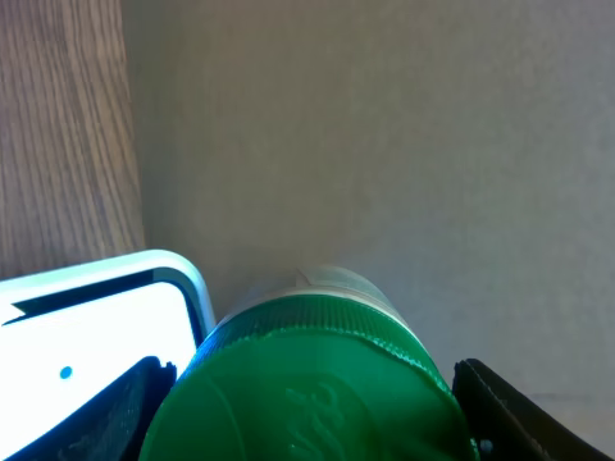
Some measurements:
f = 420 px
Less than 70 centimetres from the camera: is that where point (x=173, y=74) is? (yes/no) Yes
Figure out whether point (x=454, y=433) or point (x=57, y=354) is nearer the camera. Point (x=454, y=433)
camera to point (x=245, y=188) longer than camera to point (x=447, y=343)? (yes/no) Yes
Checking: how far is point (x=283, y=202) from my camera right now? A rough figure will do. 25 centimetres
What distance separates point (x=44, y=183) from the camera? A rough figure will do. 22 centimetres
